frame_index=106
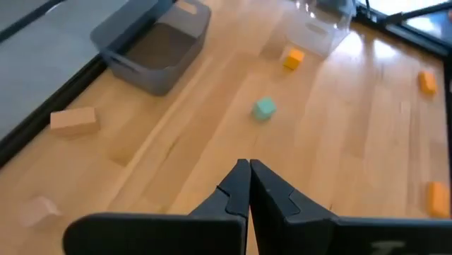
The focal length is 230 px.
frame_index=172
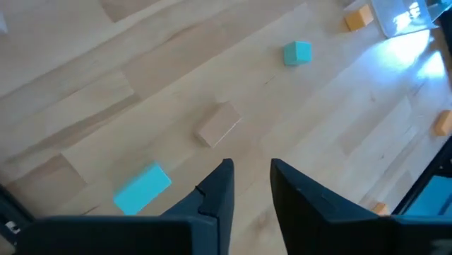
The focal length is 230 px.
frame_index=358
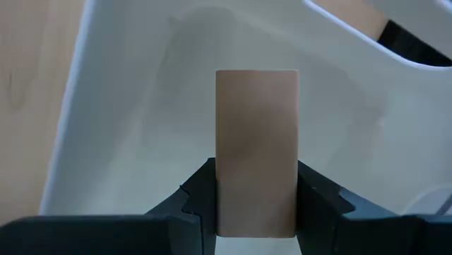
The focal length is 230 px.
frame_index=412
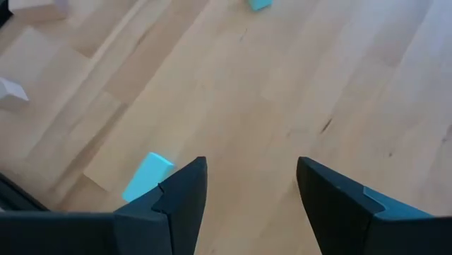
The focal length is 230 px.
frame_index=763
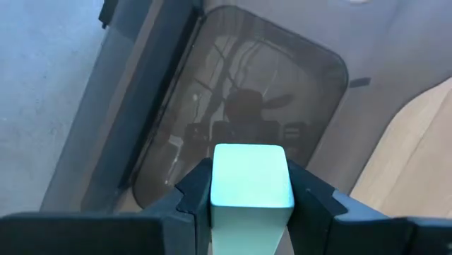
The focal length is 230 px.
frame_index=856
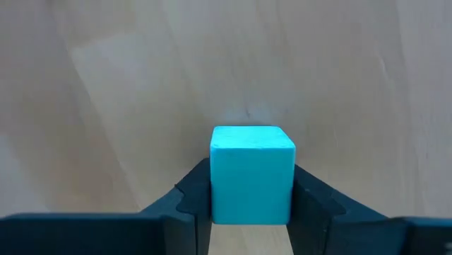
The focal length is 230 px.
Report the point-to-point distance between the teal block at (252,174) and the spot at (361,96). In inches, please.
2.9 inches
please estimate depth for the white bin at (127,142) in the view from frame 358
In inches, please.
5.7 inches
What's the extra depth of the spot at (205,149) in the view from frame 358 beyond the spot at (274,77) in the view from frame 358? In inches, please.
3.0 inches
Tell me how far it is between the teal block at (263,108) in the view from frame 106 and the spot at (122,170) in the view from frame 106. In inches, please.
10.4 inches
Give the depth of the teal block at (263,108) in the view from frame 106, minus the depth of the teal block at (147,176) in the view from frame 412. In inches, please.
6.2 inches
